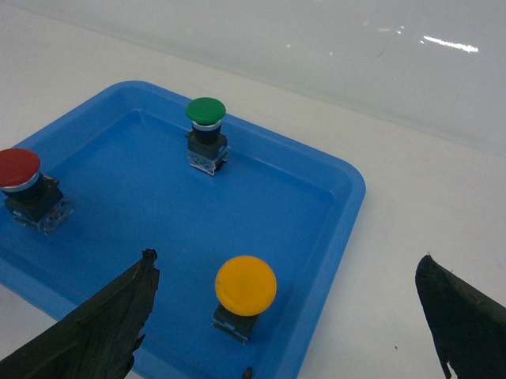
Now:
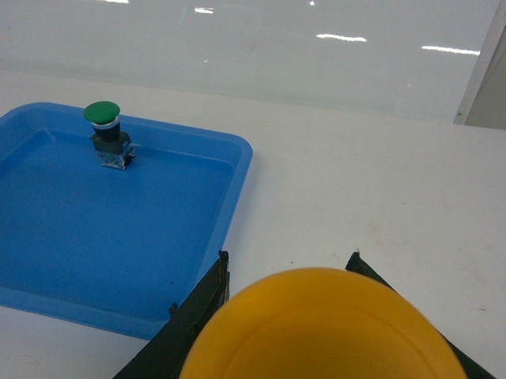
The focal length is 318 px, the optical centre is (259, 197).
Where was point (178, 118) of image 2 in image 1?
[277, 122]
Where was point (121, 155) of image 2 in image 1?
[214, 161]
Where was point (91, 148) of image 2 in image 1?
[182, 143]
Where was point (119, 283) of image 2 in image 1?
[190, 323]
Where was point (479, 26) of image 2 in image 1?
out of view
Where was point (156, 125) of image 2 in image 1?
[257, 131]
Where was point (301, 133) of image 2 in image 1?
[418, 169]
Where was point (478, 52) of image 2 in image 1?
out of view
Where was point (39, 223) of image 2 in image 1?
[116, 222]
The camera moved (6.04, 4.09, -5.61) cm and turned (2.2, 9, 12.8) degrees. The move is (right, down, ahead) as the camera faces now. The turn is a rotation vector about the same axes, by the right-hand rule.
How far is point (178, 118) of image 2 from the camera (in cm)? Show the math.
Same point in image 1: (277, 122)
Lens distortion: small
Corrected for the turn = (277, 122) rotated by (-2.2, -9, -12.8) degrees = (212, 138)
Parallax in x = 212 - 178 = 34 px
Pixels from centre = 212 - 259 = -47 px
Depth = (focal length * move right - pixels from centre * move ahead) / parallax = (318 * 6.04 - (-47) * (-5.61)) / 34 = (1920.72 - 263.67) / 34 = 1657.05 / 34 = 48.7 cm
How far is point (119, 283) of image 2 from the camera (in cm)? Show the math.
Same point in image 1: (190, 323)
Lens distortion: small
Corrected for the turn = (190, 323) rotated by (-2.2, -9, -12.8) degrees = (168, 362)
Parallax in y = 362 - 283 = 79 px
Pixels from centre = 362 - 197 = 165 px
Depth = (focal length * move down - pixels from centre * move ahead) / parallax = (318 * 4.09 - 165 * (-5.61)) / 79 = (1300.62 - (-925.65)) / 79 = 2226.27 / 79 = 28.2 cm
